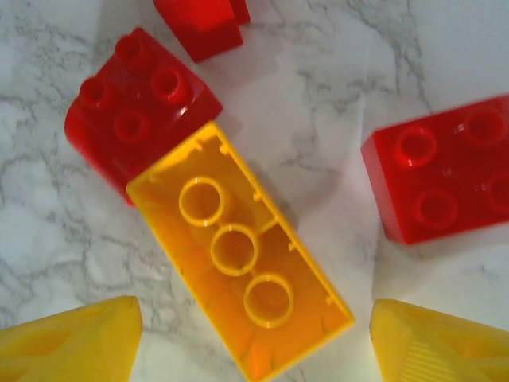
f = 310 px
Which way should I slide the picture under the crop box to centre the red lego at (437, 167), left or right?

Left

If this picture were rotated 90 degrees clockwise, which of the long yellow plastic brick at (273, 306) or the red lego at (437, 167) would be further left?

The long yellow plastic brick

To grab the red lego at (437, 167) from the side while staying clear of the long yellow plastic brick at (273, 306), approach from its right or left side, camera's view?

Right

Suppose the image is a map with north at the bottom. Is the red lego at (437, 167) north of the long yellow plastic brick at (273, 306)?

No

